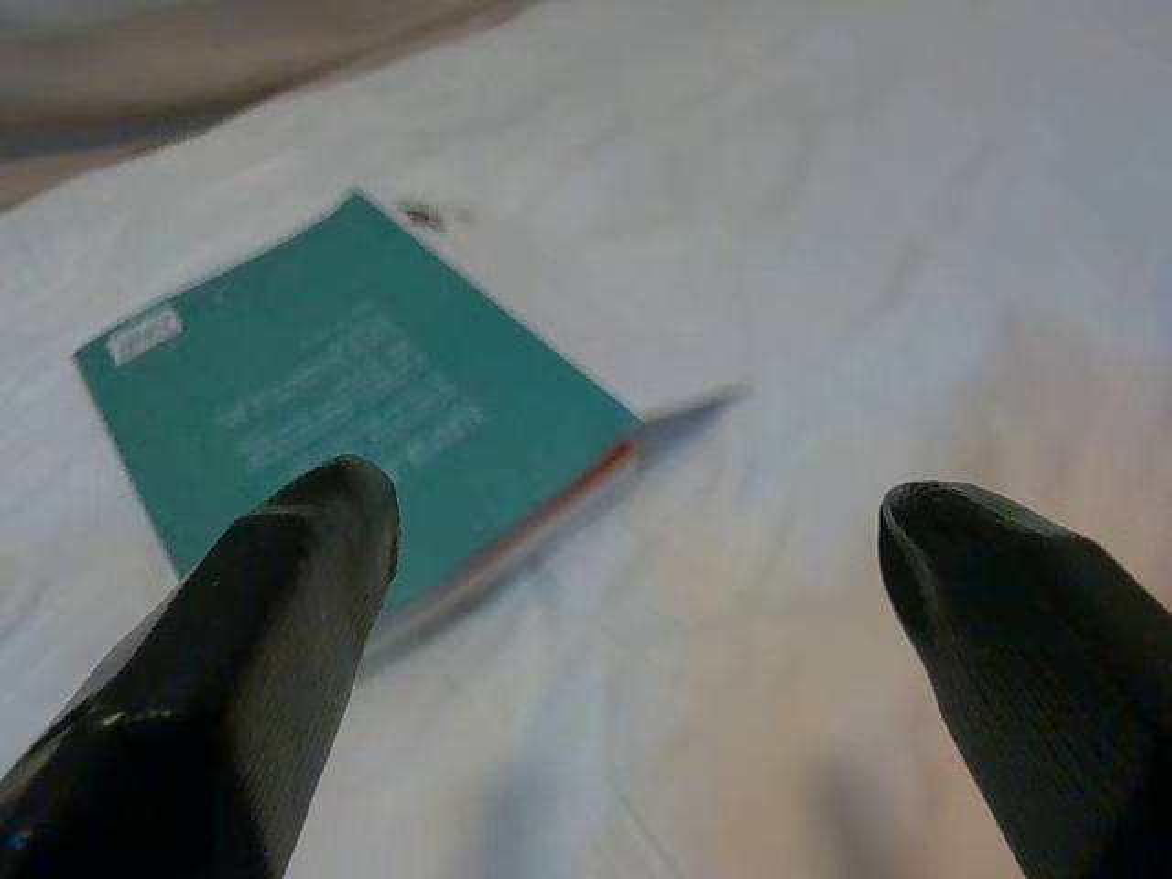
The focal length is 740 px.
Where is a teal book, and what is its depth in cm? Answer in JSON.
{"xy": [343, 343], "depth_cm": 31.6}
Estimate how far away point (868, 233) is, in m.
0.359
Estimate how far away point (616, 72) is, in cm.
53.9
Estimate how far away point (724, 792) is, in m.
0.181
